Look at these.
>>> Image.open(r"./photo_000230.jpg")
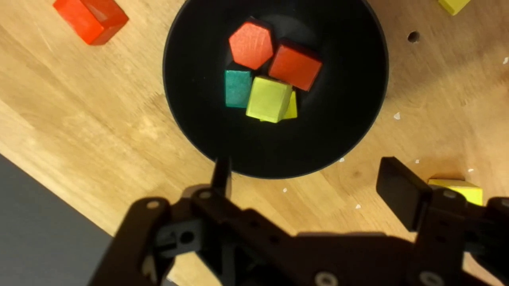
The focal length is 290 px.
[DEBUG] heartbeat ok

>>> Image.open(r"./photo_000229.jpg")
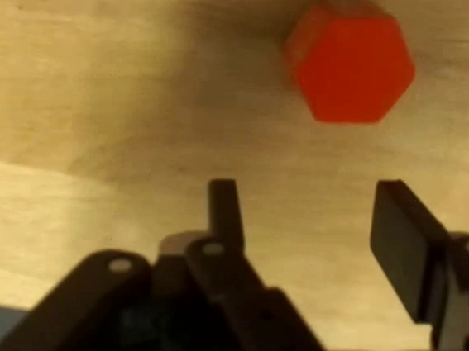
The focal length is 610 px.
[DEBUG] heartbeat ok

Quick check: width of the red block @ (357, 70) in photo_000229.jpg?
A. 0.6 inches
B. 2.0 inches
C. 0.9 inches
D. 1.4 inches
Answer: D.
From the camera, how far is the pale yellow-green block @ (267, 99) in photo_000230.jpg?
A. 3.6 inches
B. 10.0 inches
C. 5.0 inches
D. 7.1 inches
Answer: B.
